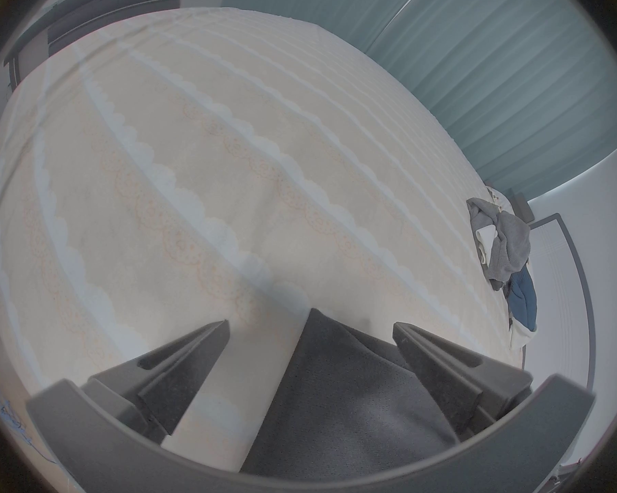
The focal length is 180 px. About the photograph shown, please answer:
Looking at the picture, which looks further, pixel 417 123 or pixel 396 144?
pixel 417 123

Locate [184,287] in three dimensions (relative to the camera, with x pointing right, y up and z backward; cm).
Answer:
(-6.5, -2.2, -8.0)

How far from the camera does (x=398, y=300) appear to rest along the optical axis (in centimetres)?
14.1

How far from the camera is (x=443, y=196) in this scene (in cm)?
27.0

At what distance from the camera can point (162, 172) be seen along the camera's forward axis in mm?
89

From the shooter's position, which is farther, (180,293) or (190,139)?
(190,139)

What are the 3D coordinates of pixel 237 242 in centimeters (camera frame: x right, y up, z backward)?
(-4.2, 0.2, -10.0)

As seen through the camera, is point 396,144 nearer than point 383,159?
No

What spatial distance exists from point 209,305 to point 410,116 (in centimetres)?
61.2

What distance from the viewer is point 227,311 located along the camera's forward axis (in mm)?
87

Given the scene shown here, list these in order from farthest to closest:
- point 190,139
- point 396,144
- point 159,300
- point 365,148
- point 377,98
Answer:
point 377,98 > point 396,144 > point 365,148 > point 190,139 > point 159,300

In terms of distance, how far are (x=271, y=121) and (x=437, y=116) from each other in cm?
144.7

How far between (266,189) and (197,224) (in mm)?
51

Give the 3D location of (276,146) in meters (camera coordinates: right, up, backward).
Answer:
(-0.027, 0.083, -0.134)

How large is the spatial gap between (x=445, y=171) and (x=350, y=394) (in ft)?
1.58

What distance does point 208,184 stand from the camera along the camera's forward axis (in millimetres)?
101

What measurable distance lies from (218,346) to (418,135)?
0.52 metres

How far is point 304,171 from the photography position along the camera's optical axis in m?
0.14

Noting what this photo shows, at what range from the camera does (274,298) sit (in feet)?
0.33

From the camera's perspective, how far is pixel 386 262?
0.484 ft

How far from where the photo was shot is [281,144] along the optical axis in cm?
13.7

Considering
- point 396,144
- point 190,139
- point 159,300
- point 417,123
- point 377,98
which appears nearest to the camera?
point 159,300

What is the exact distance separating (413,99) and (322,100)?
79.0 centimetres
